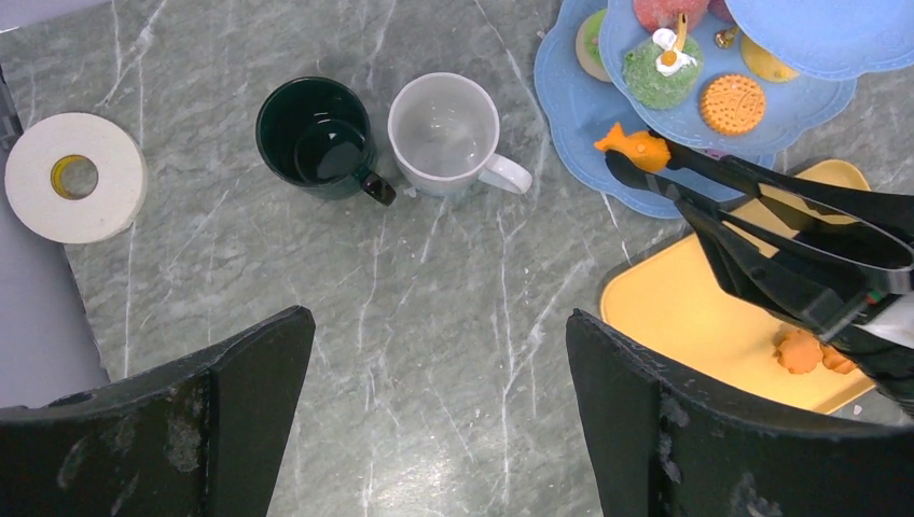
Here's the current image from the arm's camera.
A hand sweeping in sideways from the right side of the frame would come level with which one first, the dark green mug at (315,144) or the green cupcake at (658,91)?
the green cupcake
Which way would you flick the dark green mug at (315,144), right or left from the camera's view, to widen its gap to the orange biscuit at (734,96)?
left
